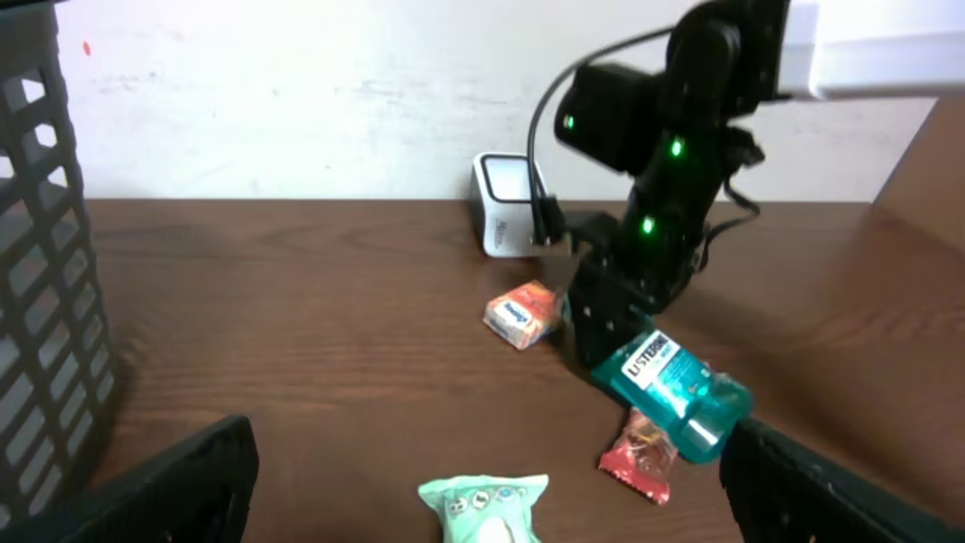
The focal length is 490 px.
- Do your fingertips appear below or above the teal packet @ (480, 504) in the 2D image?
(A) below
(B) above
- B
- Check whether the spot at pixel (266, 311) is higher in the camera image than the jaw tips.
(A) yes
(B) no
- A
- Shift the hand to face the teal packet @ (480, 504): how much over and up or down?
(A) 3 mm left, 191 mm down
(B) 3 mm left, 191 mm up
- A
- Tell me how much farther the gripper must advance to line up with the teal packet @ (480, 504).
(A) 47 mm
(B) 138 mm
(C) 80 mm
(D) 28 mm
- B
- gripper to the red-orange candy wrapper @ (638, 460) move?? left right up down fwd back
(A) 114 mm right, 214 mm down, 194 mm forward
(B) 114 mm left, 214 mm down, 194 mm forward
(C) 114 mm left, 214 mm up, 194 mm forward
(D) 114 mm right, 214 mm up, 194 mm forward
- A
